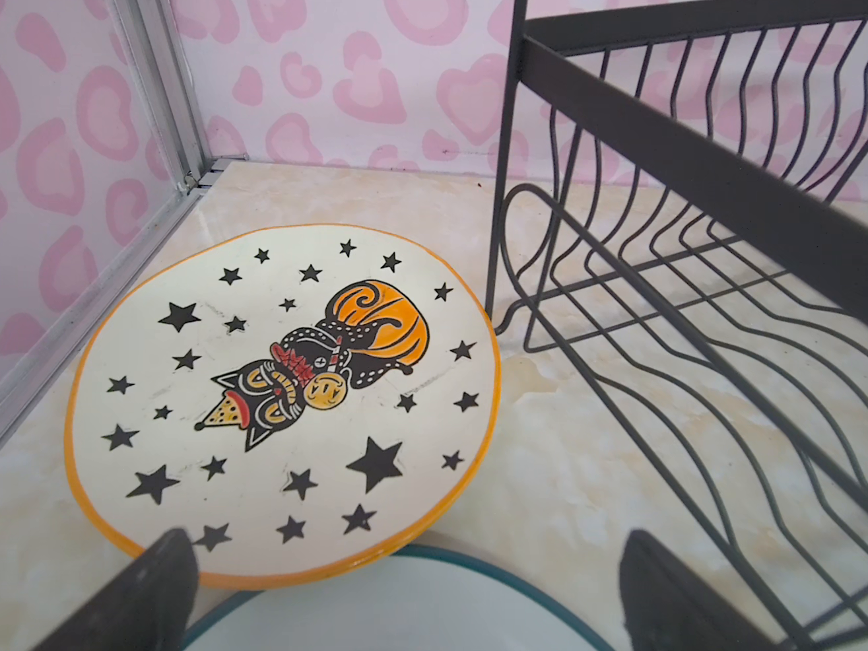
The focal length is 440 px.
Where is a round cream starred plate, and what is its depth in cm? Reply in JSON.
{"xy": [284, 403], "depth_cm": 23.8}
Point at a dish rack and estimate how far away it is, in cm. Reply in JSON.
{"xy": [839, 391], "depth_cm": 24.9}
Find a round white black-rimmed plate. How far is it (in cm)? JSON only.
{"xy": [426, 625], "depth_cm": 17.3}
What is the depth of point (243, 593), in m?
0.171
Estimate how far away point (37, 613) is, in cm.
17.6
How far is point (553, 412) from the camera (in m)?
0.240
